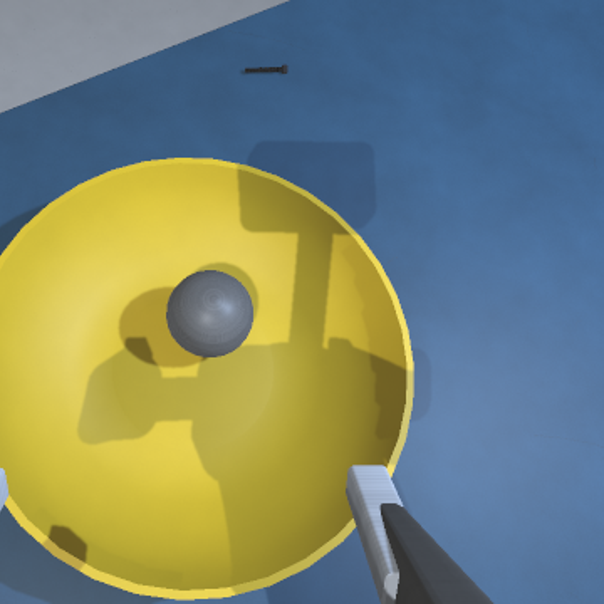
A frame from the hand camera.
Tool tip moves 7.3 cm along its heading. Still short of the bowl near column 165, row 421 afterwards?
Answer: yep
What direction, left or right, puts the gripper in line with the bowl near column 165, row 421?
Answer: left
What's the sideways correction so the jaws line up with the bolt near column 267, row 69 (centimeters)?
Answer: 3.9 cm right
How far does the hand have to reach forward to get level with the ball near column 210, row 314 (centimeters)?
Answer: approximately 10.3 cm
How much further along its pointing direction must the tool tip go to reach the level of the bolt near column 267, row 69 (centimeters)?
Answer: approximately 24.6 cm
how far is the bolt near column 267, row 69 off the gripper line vertically in the hand cam
Report lengths in centimeters.
Answer: 10.1 cm up
